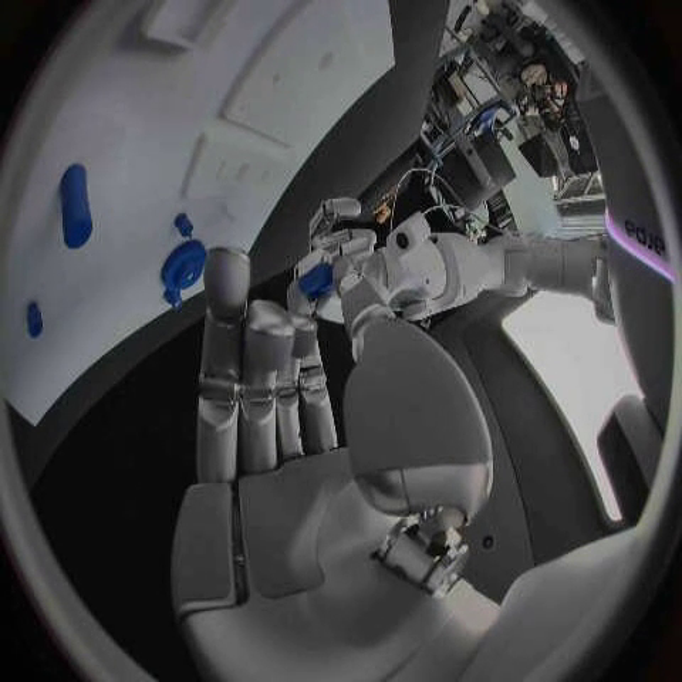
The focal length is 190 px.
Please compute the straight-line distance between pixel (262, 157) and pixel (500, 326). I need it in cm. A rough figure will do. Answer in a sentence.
Measured point to point, pixel (262, 157) and pixel (500, 326) are 253 cm apart.
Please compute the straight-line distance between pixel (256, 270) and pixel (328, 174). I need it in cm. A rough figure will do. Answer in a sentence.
Measured point to point, pixel (256, 270) and pixel (328, 174) are 25 cm apart.
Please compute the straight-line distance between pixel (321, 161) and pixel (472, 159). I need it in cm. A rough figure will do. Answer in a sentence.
Measured point to point, pixel (321, 161) and pixel (472, 159) are 111 cm apart.
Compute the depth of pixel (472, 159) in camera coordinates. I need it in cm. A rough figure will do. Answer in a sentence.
Pixel (472, 159) sits 73 cm from the camera.
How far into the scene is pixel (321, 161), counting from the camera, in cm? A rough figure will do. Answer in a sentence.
Pixel (321, 161) has a depth from the camera of 26 cm.
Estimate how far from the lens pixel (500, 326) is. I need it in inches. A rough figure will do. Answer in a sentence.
The camera sees pixel (500, 326) at a depth of 67 in.
